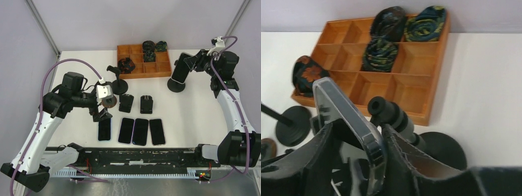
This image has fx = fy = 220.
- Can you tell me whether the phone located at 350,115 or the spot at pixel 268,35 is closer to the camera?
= phone located at 350,115
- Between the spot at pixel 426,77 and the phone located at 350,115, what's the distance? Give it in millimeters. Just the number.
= 341
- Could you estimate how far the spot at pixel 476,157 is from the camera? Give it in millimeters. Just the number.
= 390
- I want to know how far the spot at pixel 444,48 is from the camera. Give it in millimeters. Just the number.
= 498
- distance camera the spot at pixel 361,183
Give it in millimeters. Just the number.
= 136
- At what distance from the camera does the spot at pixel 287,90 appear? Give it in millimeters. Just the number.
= 610
